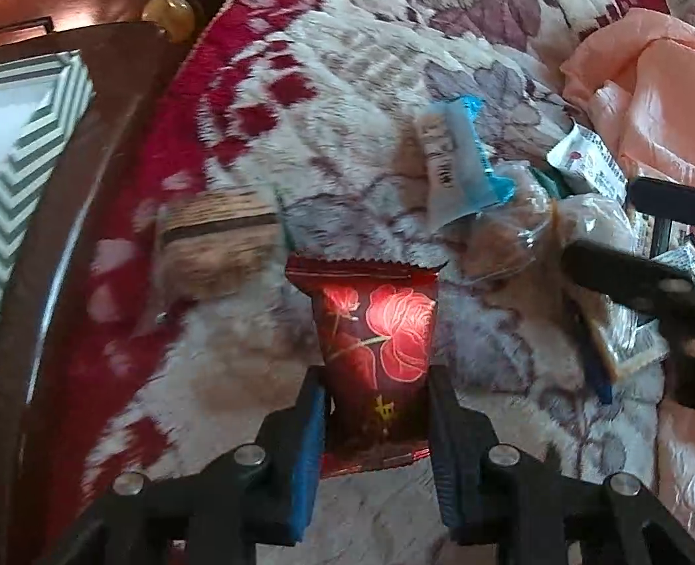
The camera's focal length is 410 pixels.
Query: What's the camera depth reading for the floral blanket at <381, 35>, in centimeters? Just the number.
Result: 27.5
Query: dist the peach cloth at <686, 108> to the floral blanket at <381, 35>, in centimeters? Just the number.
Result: 27.4
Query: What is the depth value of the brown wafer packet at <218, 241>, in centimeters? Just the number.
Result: 15.6
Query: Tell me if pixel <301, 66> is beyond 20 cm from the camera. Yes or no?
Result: Yes
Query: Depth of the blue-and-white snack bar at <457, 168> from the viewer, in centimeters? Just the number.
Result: 19.5
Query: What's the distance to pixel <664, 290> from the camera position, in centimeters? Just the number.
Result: 9.7
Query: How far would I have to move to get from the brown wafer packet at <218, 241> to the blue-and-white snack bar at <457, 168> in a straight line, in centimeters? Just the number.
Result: 12.0
